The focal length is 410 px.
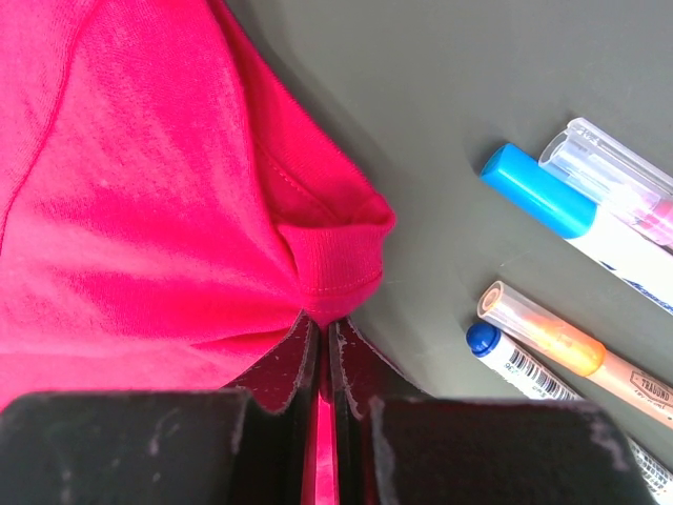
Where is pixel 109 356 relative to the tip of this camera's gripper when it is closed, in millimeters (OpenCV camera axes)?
(-91, 22, 22)

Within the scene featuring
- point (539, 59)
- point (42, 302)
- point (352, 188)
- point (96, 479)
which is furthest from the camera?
point (42, 302)

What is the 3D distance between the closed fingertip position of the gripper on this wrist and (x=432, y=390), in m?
0.053

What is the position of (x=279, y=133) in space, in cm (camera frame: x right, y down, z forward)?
(-1.7, -3.7, 12.3)

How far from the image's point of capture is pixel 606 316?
129 millimetres

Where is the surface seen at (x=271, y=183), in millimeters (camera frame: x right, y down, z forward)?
(-20, -22, 126)

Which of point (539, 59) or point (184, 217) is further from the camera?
point (184, 217)

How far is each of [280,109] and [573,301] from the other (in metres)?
0.109

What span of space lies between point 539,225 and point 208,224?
0.103 m

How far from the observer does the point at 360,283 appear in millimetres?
124

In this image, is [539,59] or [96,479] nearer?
[96,479]

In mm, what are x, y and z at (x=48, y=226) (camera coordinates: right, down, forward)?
(-103, -11, 146)

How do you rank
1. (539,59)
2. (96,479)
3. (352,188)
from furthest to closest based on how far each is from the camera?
(352,188) → (539,59) → (96,479)

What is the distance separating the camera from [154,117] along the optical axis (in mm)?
125

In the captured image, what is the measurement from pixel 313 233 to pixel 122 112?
0.072 m

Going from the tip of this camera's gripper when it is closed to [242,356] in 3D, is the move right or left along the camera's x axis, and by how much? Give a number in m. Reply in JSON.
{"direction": "left", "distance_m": 0.031}

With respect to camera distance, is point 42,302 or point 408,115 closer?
point 408,115

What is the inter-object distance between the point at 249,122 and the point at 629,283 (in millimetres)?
119

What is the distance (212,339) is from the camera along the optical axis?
147mm

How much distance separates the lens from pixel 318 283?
0.395ft

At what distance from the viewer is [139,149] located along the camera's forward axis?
0.428 feet

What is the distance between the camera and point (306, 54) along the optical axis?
0.118 m

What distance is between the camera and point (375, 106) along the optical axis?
0.391ft

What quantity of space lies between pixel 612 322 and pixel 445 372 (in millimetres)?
58

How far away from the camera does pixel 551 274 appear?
128mm

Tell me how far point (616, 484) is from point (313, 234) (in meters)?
0.096

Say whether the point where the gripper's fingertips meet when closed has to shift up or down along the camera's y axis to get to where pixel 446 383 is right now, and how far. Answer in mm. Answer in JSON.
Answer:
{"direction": "down", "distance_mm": 28}
